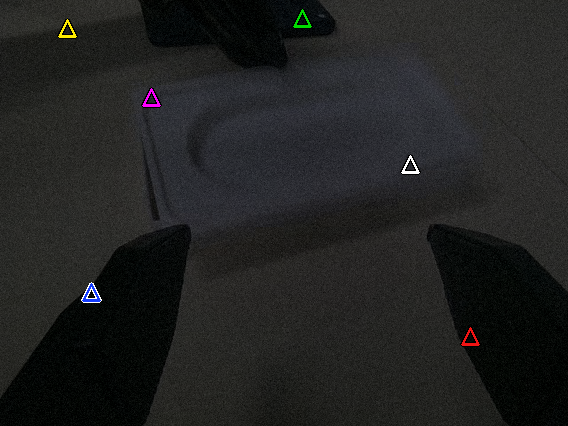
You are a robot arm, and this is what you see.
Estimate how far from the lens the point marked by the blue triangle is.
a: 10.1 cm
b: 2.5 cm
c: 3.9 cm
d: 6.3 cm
d

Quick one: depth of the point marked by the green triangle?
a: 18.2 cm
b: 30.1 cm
b

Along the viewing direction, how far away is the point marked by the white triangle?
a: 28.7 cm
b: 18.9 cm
b

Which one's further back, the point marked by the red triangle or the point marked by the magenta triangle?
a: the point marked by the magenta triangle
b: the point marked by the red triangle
a

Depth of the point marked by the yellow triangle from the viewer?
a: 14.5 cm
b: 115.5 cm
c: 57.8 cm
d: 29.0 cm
d

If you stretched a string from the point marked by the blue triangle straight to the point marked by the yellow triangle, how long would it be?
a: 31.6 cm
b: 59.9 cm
a

